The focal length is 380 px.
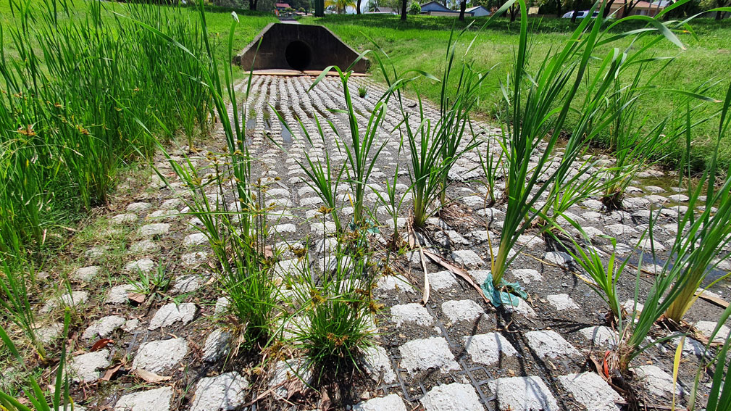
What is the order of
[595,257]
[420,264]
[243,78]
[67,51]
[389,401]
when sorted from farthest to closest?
[243,78] > [67,51] > [420,264] > [595,257] > [389,401]

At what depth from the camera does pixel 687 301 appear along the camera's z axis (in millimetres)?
1468

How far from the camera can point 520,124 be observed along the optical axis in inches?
68.2

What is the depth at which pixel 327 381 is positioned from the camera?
125cm

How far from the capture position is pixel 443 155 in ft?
6.96

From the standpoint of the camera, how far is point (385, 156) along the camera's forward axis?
3.35 metres

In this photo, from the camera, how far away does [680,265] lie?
112 cm

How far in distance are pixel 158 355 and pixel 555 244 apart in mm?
1908

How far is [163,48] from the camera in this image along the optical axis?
3.35 m

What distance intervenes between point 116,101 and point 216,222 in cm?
113

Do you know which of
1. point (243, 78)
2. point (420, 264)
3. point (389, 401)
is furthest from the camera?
point (243, 78)

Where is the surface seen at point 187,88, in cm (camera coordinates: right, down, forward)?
(-152, -99, 332)

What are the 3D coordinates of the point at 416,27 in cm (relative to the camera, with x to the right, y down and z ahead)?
(220, -773, 1736)

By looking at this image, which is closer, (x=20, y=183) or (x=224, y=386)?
(x=224, y=386)

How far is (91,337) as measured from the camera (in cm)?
136

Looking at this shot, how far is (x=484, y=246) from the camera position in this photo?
6.69 ft

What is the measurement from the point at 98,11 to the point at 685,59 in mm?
8086

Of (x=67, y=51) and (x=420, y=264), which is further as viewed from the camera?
(x=67, y=51)

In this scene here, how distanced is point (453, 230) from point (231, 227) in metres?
1.30

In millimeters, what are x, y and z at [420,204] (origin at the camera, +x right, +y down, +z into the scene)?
(297, -3, 2091)

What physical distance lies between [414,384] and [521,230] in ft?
2.24

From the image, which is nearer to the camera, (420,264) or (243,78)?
(420,264)

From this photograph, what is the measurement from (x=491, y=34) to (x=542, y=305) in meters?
14.2
